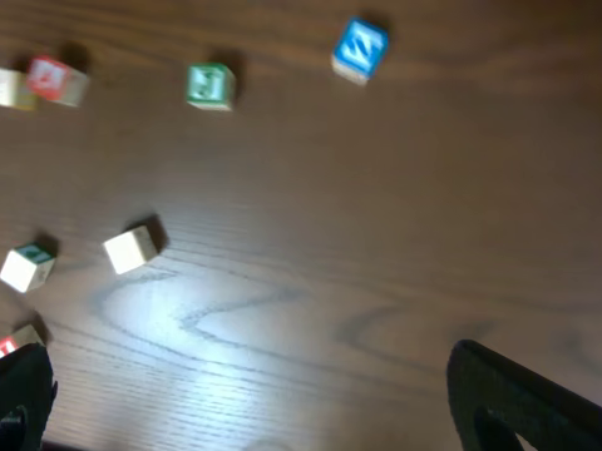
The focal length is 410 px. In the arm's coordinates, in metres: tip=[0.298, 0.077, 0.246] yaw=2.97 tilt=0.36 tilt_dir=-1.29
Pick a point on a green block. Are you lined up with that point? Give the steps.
Green block: pixel (212, 80)
Going straight down, the gripper lands at: (294, 234)
Offset right in the picture: about -0.063 m
Offset up in the picture: about 0.121 m
Picture right, in the arm's axes = (cos(yaw), sin(yaw)) = (cos(2.97), sin(2.97)) = (-0.985, 0.171)
Picture up, in the arm's axes = (-sin(yaw), cos(yaw)) = (-0.171, -0.985)
Move = offset right * picture right + offset up * picture up = -0.063 * (-0.985, 0.171) + 0.121 * (-0.171, -0.985) = (0.041, -0.130) m
Target = tip + move = (0.298, 0.077) + (0.041, -0.130) = (0.339, -0.053) m
Length of the move = sqrt(0.041^2 + (-0.130)^2) = 0.136 m
Lined up (within 0.02 m)? 0.136 >= 0.02, so no
